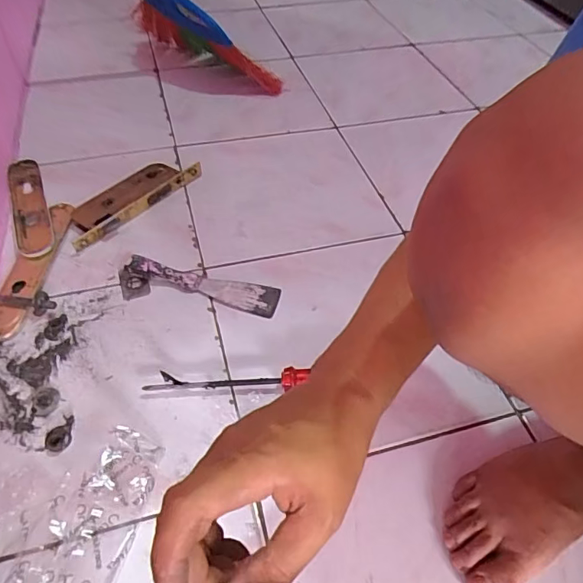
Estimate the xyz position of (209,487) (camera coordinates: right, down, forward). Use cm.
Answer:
(-3.7, 8.8, 21.6)

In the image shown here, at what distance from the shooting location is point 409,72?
1088 mm

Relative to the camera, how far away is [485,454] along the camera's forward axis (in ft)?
1.627

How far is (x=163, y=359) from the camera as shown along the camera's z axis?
561 millimetres

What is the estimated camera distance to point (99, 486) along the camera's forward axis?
44.3 cm

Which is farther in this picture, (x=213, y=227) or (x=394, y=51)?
(x=394, y=51)

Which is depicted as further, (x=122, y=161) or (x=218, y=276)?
(x=122, y=161)

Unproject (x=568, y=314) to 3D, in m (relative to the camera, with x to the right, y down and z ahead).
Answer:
(0.097, 0.008, 0.167)

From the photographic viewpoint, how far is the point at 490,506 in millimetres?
438

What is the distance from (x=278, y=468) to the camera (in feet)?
0.761

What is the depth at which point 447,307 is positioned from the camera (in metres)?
0.199

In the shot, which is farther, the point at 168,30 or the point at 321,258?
the point at 168,30

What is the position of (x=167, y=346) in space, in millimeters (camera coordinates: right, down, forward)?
(-149, 66, 572)

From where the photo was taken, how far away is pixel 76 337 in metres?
0.576

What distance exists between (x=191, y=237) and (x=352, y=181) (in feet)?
0.934

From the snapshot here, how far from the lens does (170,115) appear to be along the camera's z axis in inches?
35.76

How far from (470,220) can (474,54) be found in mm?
1211

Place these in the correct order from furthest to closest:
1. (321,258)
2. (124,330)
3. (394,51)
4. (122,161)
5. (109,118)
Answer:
(394,51) → (109,118) → (122,161) → (321,258) → (124,330)

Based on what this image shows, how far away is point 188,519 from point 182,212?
570 millimetres

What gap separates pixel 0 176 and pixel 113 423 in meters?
0.464

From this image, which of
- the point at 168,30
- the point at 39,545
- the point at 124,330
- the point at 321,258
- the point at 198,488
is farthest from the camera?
the point at 168,30

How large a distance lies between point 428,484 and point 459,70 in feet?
3.417

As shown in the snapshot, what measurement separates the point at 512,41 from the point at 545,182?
1277mm
